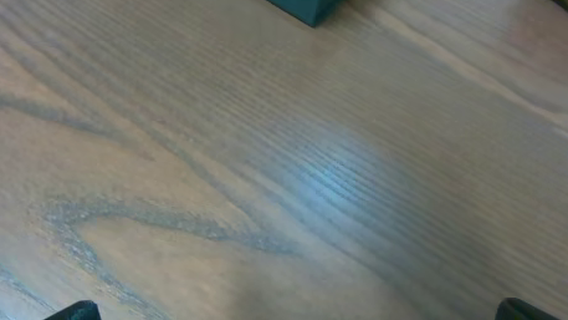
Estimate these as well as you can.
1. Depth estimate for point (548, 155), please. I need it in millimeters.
roughly 261mm
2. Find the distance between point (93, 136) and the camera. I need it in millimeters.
roughly 206mm
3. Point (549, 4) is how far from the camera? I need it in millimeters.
roughly 357mm
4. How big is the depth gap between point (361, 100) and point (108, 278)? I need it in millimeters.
roughly 81mm
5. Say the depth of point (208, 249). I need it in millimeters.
roughly 187mm
